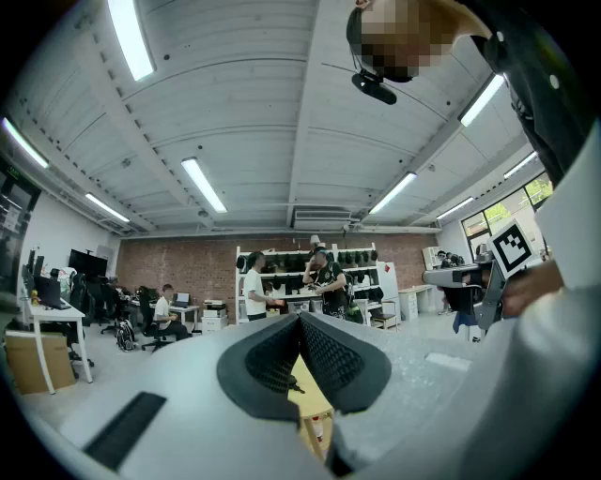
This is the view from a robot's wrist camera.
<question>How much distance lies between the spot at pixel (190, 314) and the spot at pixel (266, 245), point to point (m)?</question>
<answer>2.61 m</answer>
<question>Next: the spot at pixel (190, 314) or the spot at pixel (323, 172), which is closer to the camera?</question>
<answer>the spot at pixel (323, 172)</answer>
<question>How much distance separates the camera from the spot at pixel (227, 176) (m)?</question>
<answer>2.14 m</answer>
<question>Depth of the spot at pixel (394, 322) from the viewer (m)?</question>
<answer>2.72 m</answer>
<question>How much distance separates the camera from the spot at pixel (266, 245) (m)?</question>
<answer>3.61 m</answer>
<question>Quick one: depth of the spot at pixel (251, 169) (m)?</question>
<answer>2.06 m</answer>
